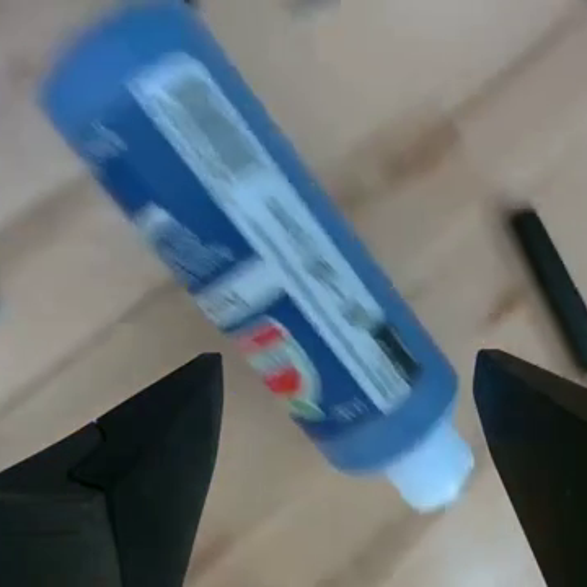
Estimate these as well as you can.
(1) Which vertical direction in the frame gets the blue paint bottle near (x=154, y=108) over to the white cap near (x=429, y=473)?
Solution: Down.
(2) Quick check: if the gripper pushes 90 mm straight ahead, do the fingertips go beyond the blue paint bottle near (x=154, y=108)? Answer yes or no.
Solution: Yes.
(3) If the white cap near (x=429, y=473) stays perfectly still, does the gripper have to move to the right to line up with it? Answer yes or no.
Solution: Yes.
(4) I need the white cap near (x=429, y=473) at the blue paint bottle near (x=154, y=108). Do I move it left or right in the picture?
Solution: Left.
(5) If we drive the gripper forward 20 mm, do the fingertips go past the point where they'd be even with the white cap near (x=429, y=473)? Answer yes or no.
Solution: No.
